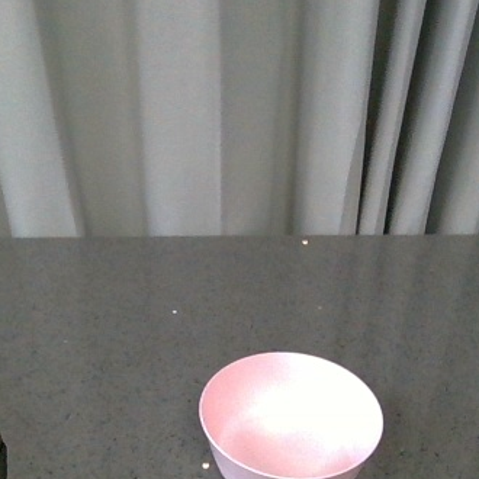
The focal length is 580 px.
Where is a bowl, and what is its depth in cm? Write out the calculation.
Pixel: (292, 423)
Endpoints: (214, 375), (355, 475)
Span in pixels = sqrt((355 - 214)^2 + (475 - 375)^2) = 173 px
True span: about 12.0 cm
Distance = focal length * true span / span in pixels = 580 * 12.0 / 173 = 40.2 cm
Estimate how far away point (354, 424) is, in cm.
41.0
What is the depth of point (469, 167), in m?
0.647
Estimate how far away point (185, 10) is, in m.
0.565
